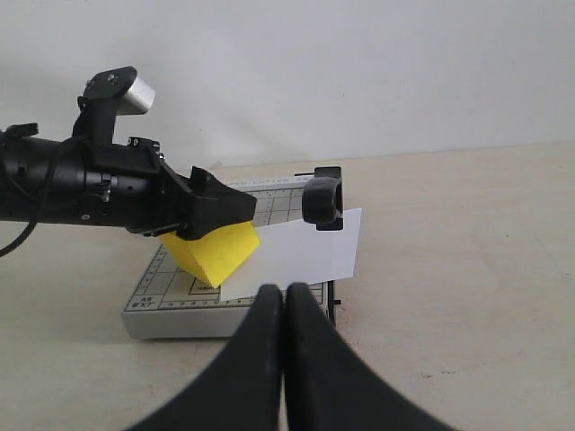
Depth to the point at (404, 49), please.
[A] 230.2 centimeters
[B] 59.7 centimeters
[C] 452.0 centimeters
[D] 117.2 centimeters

B

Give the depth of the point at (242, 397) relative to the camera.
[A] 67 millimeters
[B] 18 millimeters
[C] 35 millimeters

A

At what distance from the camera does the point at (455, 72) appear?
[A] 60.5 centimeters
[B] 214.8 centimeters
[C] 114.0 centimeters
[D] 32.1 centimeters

A

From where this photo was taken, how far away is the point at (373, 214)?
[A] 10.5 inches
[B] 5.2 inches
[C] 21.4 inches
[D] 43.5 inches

C

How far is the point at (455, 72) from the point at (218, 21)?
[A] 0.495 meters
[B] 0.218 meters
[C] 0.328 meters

C

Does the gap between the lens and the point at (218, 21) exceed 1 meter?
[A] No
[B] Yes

A

